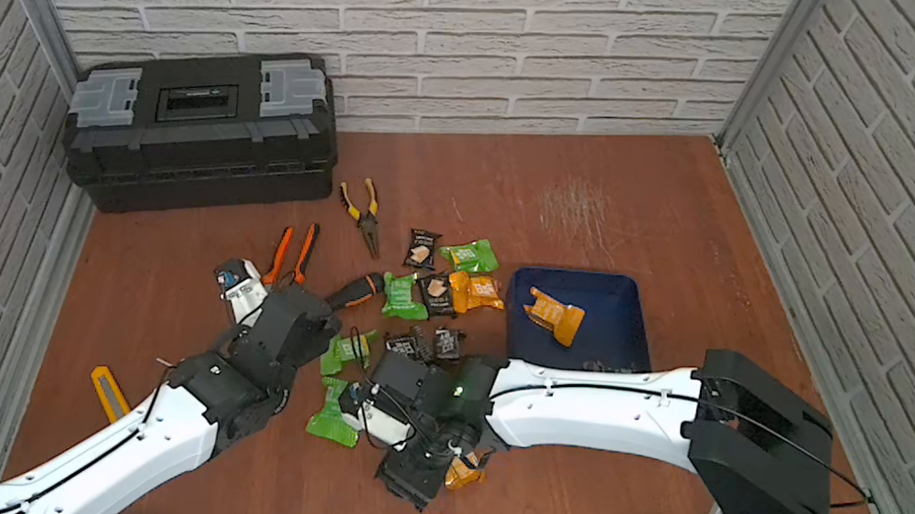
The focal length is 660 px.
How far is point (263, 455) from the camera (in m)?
0.867
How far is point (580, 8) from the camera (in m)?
1.069
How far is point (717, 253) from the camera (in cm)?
107.4
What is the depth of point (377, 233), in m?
1.092
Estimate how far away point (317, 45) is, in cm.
112.3
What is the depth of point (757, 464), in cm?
45.1
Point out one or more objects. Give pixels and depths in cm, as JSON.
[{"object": "yellow handled pliers", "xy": [374, 203], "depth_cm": 111.5}, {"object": "black plastic toolbox", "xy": [182, 132], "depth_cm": 98.9}]
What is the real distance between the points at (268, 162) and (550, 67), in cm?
51.6
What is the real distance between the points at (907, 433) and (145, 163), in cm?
110.2
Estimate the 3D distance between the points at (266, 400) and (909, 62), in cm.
89.3
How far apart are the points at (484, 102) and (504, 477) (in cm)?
66.7
